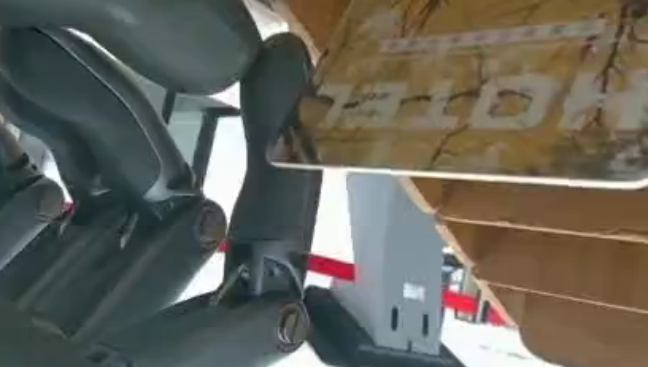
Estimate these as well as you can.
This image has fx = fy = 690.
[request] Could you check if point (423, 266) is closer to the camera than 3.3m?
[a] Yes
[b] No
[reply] a
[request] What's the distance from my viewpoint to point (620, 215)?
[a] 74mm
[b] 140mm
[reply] b
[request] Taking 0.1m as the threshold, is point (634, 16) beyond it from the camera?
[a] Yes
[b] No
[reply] b
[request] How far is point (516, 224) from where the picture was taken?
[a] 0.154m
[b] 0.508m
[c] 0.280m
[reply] a
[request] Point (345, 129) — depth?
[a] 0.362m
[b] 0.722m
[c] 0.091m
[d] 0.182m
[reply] c
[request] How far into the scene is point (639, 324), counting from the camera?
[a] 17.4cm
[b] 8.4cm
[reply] a
